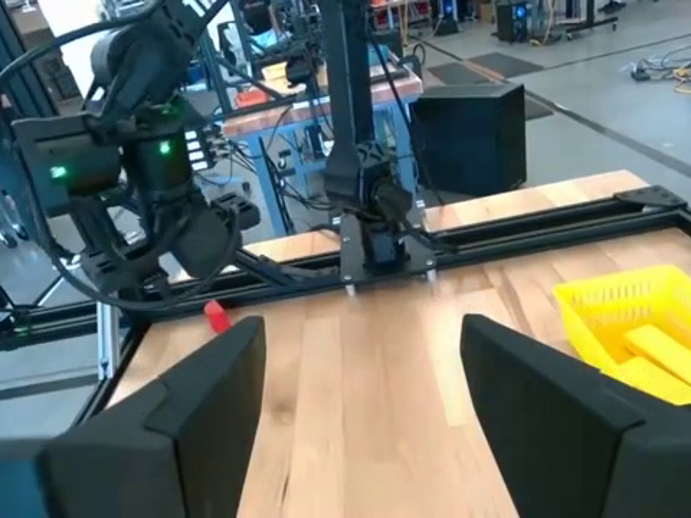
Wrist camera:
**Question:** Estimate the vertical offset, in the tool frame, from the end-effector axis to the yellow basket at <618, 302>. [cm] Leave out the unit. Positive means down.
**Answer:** 14.2

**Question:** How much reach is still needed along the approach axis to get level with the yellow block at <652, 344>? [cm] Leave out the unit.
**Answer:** 25.5

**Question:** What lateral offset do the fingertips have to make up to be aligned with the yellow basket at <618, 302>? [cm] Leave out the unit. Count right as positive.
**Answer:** 26.8

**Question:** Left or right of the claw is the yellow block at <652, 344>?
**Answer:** right

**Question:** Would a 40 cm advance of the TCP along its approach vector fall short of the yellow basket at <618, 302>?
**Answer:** no

